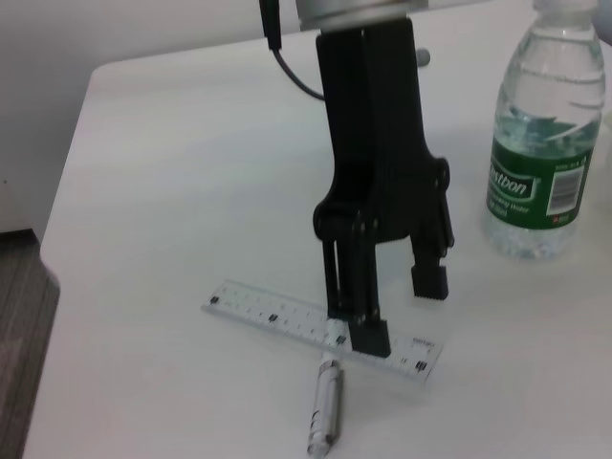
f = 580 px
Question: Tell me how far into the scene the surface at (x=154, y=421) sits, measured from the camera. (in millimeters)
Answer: Approximately 321 mm.

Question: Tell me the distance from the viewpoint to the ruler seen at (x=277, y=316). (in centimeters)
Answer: Approximately 36.9 cm.

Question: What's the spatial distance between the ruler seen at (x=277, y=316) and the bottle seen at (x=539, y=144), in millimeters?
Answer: Approximately 189 mm.

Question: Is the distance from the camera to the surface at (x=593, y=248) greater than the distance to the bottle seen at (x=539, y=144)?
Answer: Yes.

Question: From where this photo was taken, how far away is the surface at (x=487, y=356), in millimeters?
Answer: Approximately 334 mm.

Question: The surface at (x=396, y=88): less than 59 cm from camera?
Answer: Yes.

